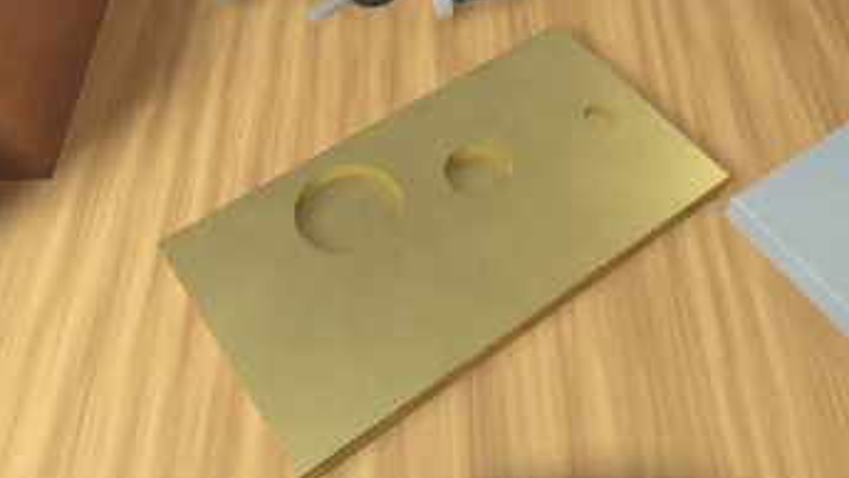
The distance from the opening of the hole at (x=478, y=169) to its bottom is 0.7 centimeters.
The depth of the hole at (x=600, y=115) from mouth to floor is 0.3 centimeters.
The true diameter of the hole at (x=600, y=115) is 1.1 centimeters.
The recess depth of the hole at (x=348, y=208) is 0.6 centimeters.
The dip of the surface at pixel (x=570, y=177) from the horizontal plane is 0°.
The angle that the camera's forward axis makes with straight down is 31°.
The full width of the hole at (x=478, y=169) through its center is 2.2 centimeters.
